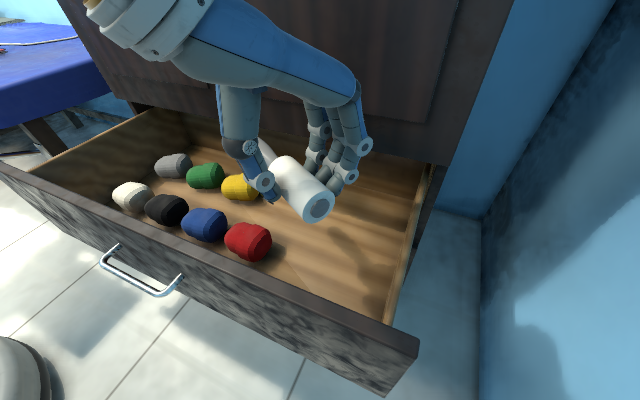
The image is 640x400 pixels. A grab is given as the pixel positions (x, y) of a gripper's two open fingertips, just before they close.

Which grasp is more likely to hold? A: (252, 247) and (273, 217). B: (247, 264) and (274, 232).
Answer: B

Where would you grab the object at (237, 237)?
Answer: [[244, 264], [274, 231]]

